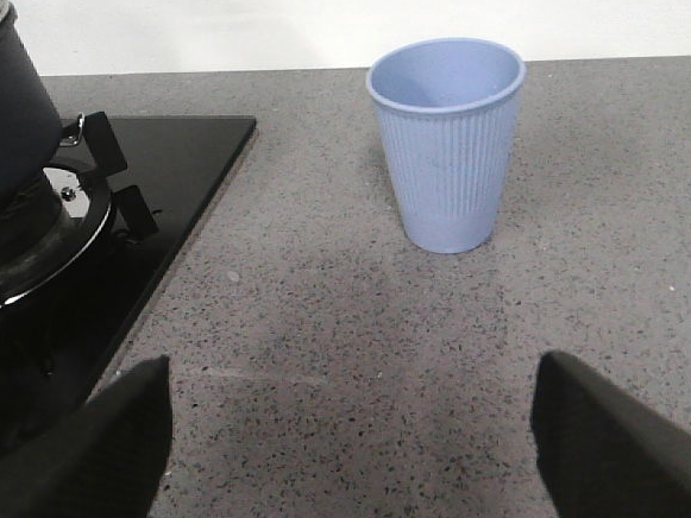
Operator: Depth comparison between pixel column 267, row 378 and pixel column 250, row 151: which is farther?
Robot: Pixel column 250, row 151
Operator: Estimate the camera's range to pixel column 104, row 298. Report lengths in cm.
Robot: 35.8 cm
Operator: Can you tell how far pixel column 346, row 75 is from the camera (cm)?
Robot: 54.6 cm
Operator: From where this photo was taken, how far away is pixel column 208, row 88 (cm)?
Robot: 56.7 cm
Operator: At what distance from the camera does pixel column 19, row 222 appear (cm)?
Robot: 36.4 cm
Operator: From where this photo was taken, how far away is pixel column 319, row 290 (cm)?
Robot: 34.7 cm
